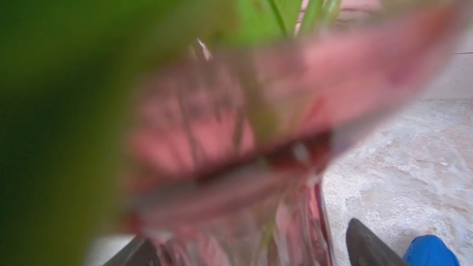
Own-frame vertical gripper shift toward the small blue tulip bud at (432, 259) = down
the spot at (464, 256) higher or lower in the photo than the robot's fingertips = lower
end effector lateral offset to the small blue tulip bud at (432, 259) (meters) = right 0.132
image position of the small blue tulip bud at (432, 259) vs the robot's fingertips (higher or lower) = lower
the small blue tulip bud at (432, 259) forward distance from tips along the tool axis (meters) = 0.025
